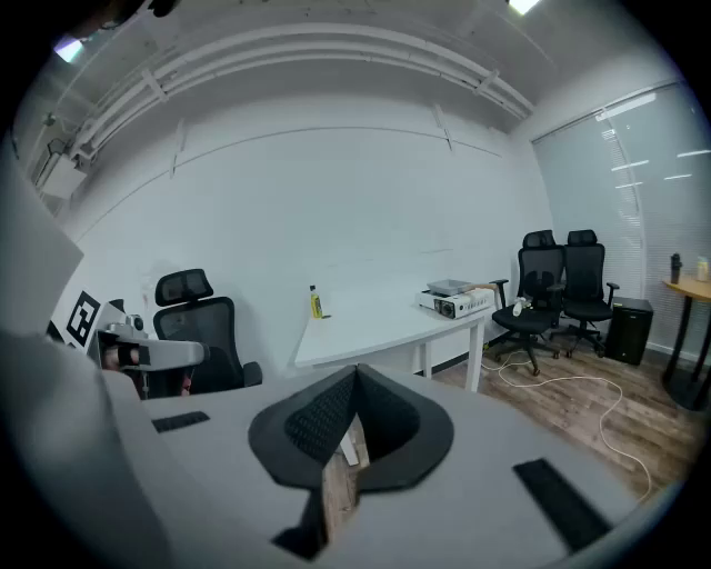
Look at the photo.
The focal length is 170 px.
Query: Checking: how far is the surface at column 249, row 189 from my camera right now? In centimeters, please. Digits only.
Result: 100.8
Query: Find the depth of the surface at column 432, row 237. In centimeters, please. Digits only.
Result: 128.2
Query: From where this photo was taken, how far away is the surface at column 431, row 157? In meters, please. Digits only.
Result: 1.243
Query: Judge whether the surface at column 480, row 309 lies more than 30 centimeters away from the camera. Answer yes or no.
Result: Yes.
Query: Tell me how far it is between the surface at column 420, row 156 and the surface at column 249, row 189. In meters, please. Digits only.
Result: 1.423
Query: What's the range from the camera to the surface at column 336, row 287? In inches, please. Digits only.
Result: 46.1
